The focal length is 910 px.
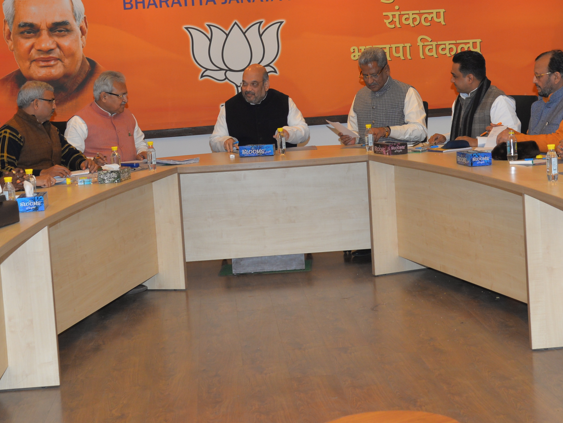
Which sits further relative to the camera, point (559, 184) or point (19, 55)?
point (19, 55)

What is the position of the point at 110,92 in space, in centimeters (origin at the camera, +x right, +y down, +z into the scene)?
(-122, -85, 652)

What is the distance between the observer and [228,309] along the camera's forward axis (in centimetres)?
577

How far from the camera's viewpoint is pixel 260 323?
17.7ft

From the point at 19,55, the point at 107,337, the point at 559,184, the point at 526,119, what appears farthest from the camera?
the point at 19,55

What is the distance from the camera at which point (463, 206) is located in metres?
5.51

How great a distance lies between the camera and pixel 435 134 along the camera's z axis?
7028 millimetres

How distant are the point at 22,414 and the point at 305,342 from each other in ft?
4.93

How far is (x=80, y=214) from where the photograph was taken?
206 inches

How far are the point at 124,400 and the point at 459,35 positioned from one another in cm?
620

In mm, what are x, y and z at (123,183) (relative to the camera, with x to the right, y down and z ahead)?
(-956, -172, 5574)

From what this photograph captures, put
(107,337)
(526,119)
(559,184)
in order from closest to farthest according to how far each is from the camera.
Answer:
1. (559,184)
2. (107,337)
3. (526,119)

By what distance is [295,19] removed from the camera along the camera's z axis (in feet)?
30.2

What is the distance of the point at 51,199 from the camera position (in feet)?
16.4

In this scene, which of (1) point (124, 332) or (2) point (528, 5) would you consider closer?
(1) point (124, 332)

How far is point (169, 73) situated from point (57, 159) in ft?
10.3

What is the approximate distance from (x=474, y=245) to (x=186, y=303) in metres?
1.91

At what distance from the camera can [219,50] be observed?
9246 millimetres

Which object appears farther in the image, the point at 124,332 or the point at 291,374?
the point at 124,332

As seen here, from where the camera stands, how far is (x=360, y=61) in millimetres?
7043

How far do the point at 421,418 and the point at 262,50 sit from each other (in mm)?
7162

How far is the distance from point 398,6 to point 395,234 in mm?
3609

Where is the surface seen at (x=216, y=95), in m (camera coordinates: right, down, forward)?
(-0.67, -1.19, 9.33)
